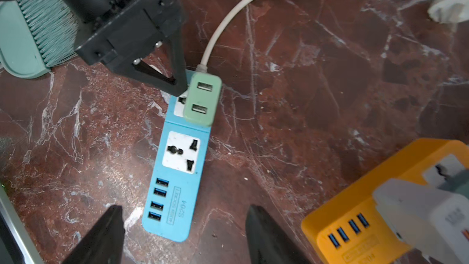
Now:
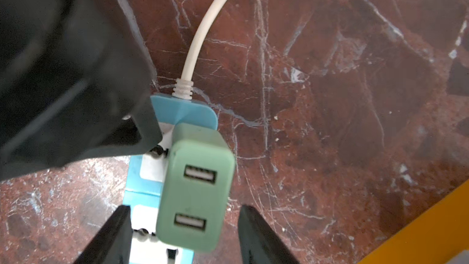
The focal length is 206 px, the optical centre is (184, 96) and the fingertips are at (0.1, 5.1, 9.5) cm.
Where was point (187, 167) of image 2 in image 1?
[198, 84]
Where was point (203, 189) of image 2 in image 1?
[206, 93]
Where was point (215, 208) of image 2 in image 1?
[211, 103]
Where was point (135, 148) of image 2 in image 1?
[172, 89]
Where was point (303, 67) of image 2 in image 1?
[278, 62]
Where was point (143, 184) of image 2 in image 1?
[176, 118]
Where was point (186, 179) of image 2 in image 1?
[198, 89]
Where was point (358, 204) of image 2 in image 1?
[323, 157]
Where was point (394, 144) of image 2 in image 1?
[347, 115]
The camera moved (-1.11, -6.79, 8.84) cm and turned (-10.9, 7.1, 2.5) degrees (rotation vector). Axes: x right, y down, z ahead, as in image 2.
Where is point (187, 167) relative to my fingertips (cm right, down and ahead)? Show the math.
Match in image 1: (198, 84)
Lens distortion: small
Without the rotation = (198, 84) rotated by (10.9, -7.1, -2.5) degrees = (171, 44)
Parallax in y = 44 - 167 = -123 px
Pixels from centre = 44 - 96 = -52 px
Depth = (focal length · move down - pixels from centre · move ahead) / parallax = (206 · (-6.79) - (-52) · 8.84) / (-123) = (-1398.74 - (-459.68)) / (-123) = -939.06 / (-123) = 7.6 cm
Right of the camera = (x - centre x) · depth / focal length = (187 - 184) · 7.6 / 206 = 0.1 cm
Down from the camera = (y - centre y) · depth / focal length = (167 - 96) · 7.6 / 206 = 2.6 cm
From the fingertips = (right, down, depth) - fingertips = (0.1, 2.6, 7.6) - (0.1, 5.1, 9.5) = (0.0, -2.5, -1.9) cm
Would closing now pinch that exact spot? no
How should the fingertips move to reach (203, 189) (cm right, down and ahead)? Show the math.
Match in image 1: (206, 93)
Lens distortion: small
Without the rotation = (206, 93) rotated by (10.9, -7.1, -2.5) degrees = (179, 53)
Parallax in y = 53 - 189 = -136 px
Pixels from centre = 53 - 96 = -43 px
Depth = (focal length · move down - pixels from centre · move ahead) / parallax = (206 · (-6.79) - (-43) · 8.84) / (-136) = (-1398.74 - (-380.12)) / (-136) = -1018.62 / (-136) = 7.5 cm
Right of the camera ≈ 0.7 cm
Down from the camera ≈ 3.2 cm
From the fingertips = (right, down, depth) - fingertips = (0.7, 3.2, 7.5) - (0.1, 5.1, 9.5) = (0.6, -1.9, -2.0) cm
Would closing now pinch that exact spot? no
